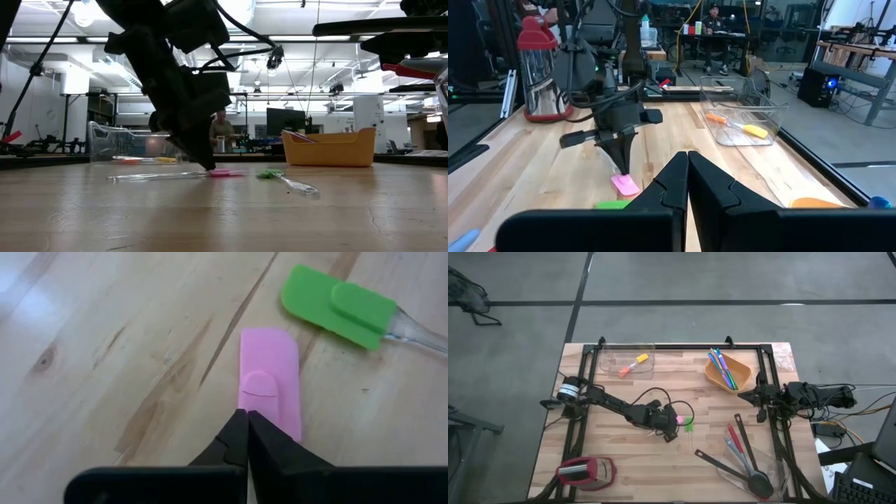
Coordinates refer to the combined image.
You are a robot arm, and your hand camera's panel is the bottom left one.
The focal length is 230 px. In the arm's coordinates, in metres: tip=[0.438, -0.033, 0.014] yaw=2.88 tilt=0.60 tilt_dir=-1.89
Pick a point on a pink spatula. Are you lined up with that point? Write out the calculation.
Pink spatula: at (269, 388)
Spot straight below the gripper: (245, 420)
Error right in the picture ~ 0.012 m
Error up in the picture ~ 0.015 m
Picture right, in the arm's axes = (cos(yaw), sin(yaw)) = (cos(2.88), sin(2.88)) = (-0.966, 0.259)
Picture up, in the arm's axes = (-sin(yaw), cos(yaw)) = (-0.259, -0.966)
Move = error right * picture right + error up * picture up = 0.012 * (-0.966, 0.259) + 0.015 * (-0.259, -0.966) = (-0.015, -0.011) m
Target = tip + move = (0.438, -0.033) + (-0.015, -0.011) = (0.423, -0.044) m
Distance to move = sqrt((-0.015)**2 + (-0.011)**2) = 0.019 m
Lined up (within 0.02 m)? 0.019 < 0.02, so yes
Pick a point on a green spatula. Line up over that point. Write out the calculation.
Green spatula: at (341, 306)
Spot straight below the gripper: (245, 420)
Error right in the picture ~ 0.051 m
Error up in the picture ~ 0.058 m
Picture right, in the arm's axes = (cos(yaw), sin(yaw)) = (cos(2.88), sin(2.88)) = (-0.966, 0.259)
Picture up, in the arm's axes = (-sin(yaw), cos(yaw)) = (-0.259, -0.966)
Move = error right * picture right + error up * picture up = 0.051 * (-0.966, 0.259) + 0.058 * (-0.259, -0.966) = (-0.064, -0.043) m
Target = tip + move = (0.438, -0.033) + (-0.064, -0.043) = (0.374, -0.076) m
Distance to move = sqrt((-0.064)**2 + (-0.043)**2) = 0.077 m
Lined up before the move (within 0.02 m)? 0.077 >= 0.02, so no
